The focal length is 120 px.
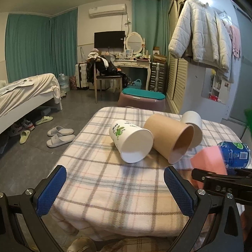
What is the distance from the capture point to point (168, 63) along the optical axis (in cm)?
213.6

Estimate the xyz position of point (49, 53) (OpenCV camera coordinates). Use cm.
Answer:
(-218.0, -223.2, 254.4)

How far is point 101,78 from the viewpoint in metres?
1.708

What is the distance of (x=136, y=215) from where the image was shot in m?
0.138

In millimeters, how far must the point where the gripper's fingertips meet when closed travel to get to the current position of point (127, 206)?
83

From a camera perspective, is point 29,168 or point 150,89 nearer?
point 29,168

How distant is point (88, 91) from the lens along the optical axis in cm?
249.3

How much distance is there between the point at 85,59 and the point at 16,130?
7.889 ft

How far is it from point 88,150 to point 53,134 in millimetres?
1047

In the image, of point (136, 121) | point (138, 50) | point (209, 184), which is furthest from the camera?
point (138, 50)

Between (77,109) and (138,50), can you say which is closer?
(77,109)

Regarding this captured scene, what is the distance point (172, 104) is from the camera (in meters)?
1.829

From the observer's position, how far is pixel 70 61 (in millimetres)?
2690

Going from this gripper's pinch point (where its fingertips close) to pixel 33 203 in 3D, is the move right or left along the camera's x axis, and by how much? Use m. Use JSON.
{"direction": "left", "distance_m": 0.045}

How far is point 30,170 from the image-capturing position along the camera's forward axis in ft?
2.240

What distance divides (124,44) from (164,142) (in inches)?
107.10

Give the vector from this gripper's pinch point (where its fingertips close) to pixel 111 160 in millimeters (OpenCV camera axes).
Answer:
(-17, 27, 103)

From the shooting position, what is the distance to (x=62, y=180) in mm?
87

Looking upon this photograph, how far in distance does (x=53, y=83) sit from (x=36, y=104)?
0.390 metres

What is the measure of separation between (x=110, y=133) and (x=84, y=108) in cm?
158.7

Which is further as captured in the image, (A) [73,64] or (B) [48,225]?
(A) [73,64]

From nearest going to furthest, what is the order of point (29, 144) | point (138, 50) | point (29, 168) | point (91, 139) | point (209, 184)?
point (209, 184) < point (91, 139) < point (29, 168) < point (29, 144) < point (138, 50)

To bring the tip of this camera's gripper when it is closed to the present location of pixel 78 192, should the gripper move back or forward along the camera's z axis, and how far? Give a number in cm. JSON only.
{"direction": "forward", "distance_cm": 3.3}

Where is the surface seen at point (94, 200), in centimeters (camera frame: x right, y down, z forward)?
(-4.7, 11.4, 15.4)

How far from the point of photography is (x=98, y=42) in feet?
7.462

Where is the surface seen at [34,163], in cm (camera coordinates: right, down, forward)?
(-77.3, 30.6, 75.6)

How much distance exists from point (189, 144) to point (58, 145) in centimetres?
104.9
